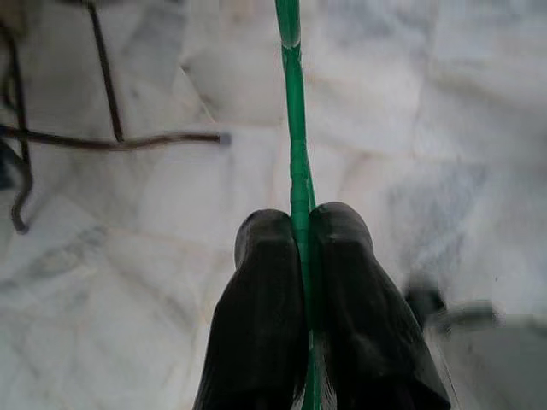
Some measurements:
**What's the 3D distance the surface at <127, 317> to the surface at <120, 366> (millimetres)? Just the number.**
109

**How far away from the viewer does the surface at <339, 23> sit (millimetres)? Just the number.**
767

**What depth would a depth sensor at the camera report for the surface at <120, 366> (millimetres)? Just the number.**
789

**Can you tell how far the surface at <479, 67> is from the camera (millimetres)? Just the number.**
663

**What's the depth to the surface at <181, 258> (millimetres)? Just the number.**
780

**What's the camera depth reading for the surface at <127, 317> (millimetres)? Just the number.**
801

